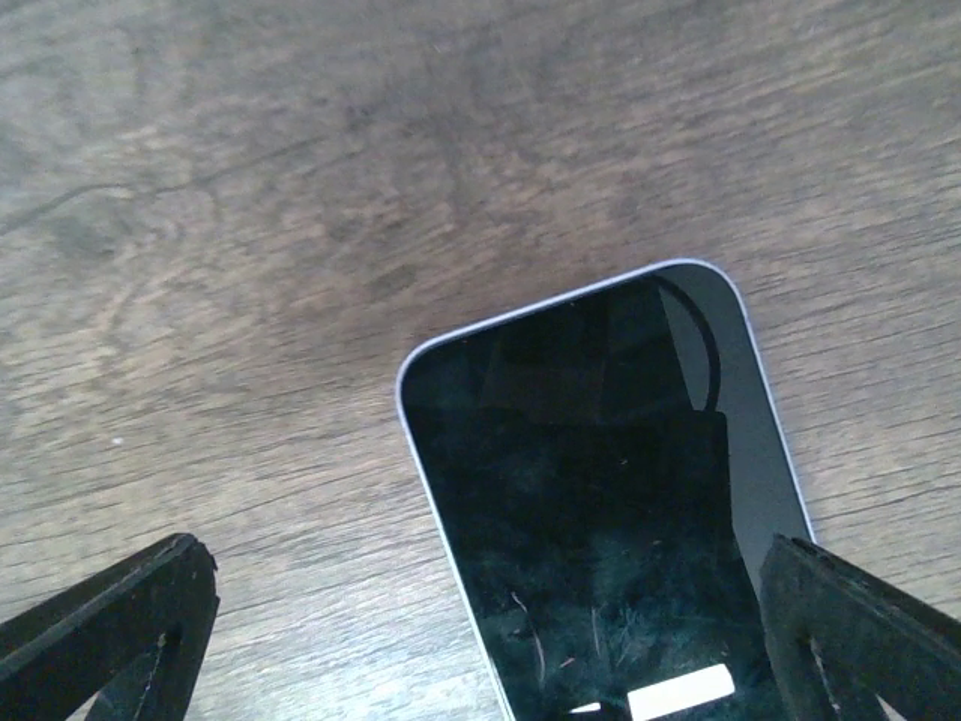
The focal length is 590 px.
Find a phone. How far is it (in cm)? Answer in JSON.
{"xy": [601, 511], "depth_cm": 12.2}
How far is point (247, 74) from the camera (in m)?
0.123
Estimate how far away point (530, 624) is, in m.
0.126
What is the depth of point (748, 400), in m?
0.117
